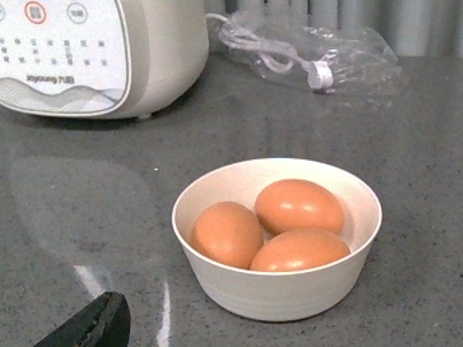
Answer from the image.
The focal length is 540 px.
**How far ahead of the fingertips, along the gripper's axis, is the white bowl at column 305, row 291?
a) 20.8cm b) 52.1cm c) 32.9cm d) 13.1cm**
d

**Lateral shift needed to align the end effector with the white bowl at column 305, row 291?**
0.2cm to the left

